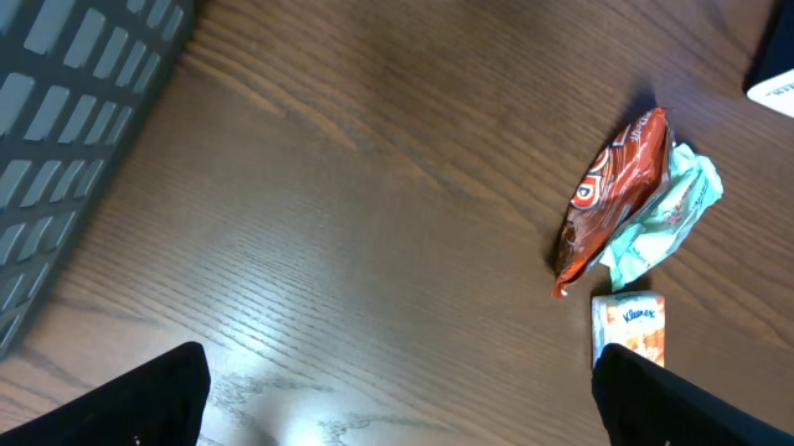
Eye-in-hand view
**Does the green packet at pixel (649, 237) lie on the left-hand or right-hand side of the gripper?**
right

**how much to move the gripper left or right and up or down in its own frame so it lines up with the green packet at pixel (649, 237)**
right: 0.188 metres, down: 0.070 metres

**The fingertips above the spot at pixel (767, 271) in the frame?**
no

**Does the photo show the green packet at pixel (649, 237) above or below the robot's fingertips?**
above

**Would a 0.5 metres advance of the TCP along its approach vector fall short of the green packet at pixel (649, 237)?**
no

